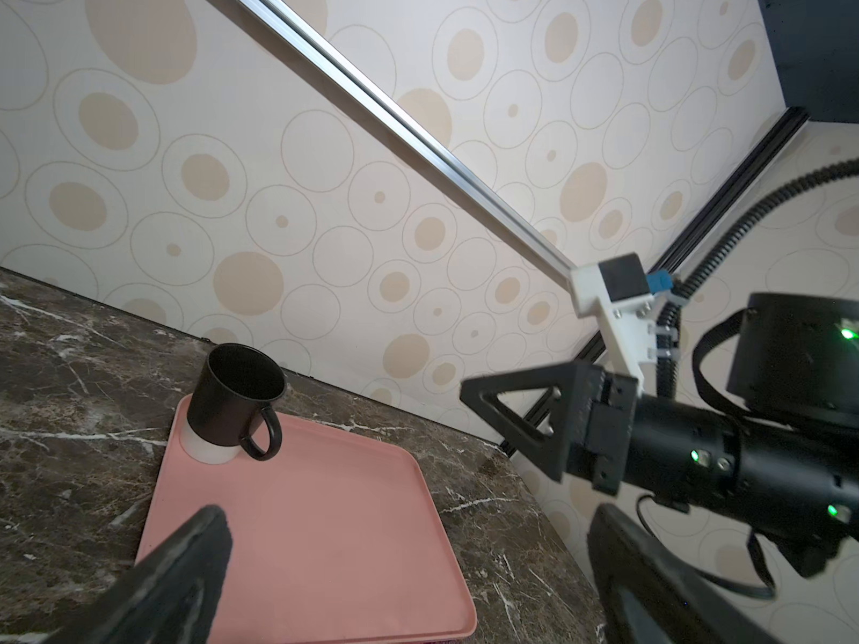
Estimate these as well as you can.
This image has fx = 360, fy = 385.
To line up with the black mug, the gripper should sidestep left.
To reach the horizontal middle of the picture, the handle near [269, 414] must slide right.
Horizontally, the gripper falls on this side of the pink tray near [344, 569] in the photo: right
